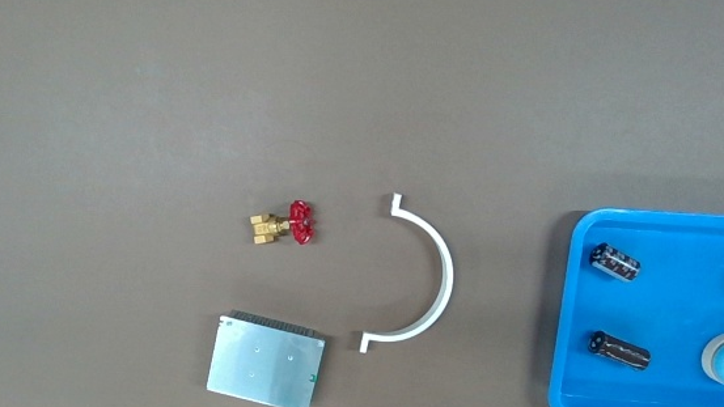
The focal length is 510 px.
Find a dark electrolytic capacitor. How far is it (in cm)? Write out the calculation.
Position in the image: (602, 343)
Edges: (591, 339), (649, 362)
Span in the image = √((649 − 591)² + (362 − 339)²) = 62 px
Real span ≈ 7.1 cm
Distance from the camera = focal length × real span ÷ span in the image = 510 × 7.1 ÷ 62 = 58.4 cm
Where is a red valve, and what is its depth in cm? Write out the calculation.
Position in the image: (300, 211)
Edges: (301, 200), (301, 244)
Span in the image = 244 − 200 = 44 px
Real span ≈ 5.0 cm
Distance from the camera = focal length × real span ÷ span in the image = 510 × 5.0 ÷ 44 = 58.0 cm
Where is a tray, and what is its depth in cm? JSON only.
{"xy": [667, 310], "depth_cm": 61.5}
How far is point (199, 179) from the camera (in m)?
0.63
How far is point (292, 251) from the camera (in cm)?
63.3
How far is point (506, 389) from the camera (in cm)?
64.4
